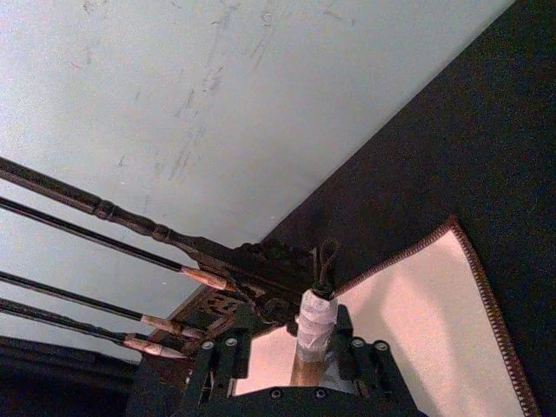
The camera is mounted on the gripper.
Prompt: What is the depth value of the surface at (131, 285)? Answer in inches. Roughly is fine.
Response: roughly 26 inches

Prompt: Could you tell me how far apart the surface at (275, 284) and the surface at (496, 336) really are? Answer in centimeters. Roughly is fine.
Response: roughly 15 centimeters

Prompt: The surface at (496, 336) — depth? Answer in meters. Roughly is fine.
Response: roughly 0.18 meters

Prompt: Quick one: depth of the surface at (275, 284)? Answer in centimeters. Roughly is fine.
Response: roughly 28 centimeters

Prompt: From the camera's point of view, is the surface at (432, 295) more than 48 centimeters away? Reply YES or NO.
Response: NO

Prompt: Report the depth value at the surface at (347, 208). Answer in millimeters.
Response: roughly 350 millimeters

